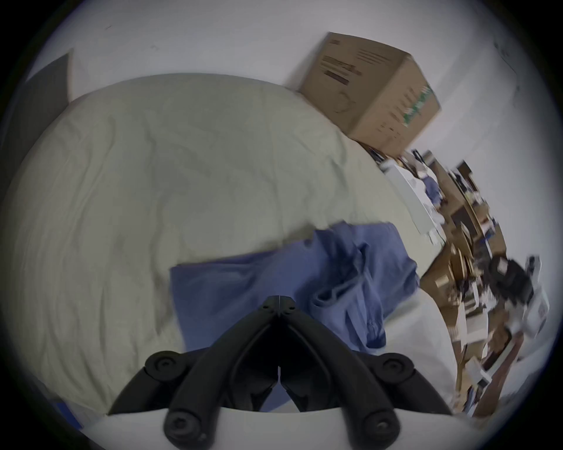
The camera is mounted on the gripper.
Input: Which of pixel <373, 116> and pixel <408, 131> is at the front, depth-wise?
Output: Pixel <373, 116>
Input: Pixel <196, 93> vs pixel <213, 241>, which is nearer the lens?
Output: Pixel <213, 241>
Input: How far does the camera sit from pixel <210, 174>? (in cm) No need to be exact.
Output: 24 centimetres
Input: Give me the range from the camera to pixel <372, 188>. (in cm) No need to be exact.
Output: 44 centimetres
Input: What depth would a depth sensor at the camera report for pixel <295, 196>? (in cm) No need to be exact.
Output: 28 centimetres
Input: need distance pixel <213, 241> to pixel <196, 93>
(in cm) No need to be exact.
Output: 54 centimetres
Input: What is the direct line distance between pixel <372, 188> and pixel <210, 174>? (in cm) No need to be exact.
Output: 43 centimetres
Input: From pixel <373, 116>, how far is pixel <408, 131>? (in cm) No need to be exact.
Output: 33 centimetres
